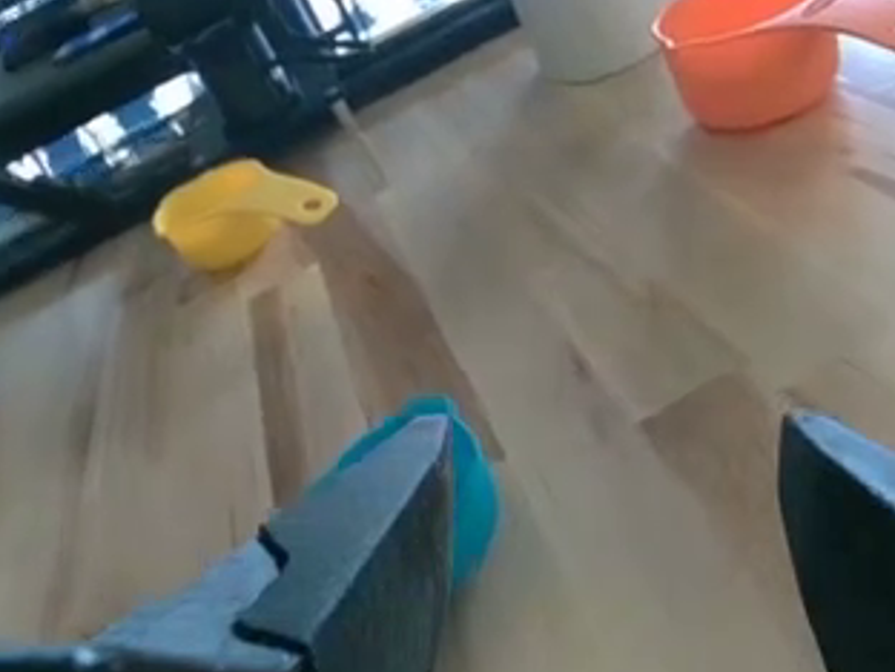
Of the orange cup @ (767, 61) and the yellow plastic measuring cup @ (219, 216), which one is farther from the camera? Tell me briefly.
The yellow plastic measuring cup, by depth.
Along its longest axis, how long is the yellow plastic measuring cup @ (219, 216)? No need to be exact. Tell me briefly.
It's 86 mm long.
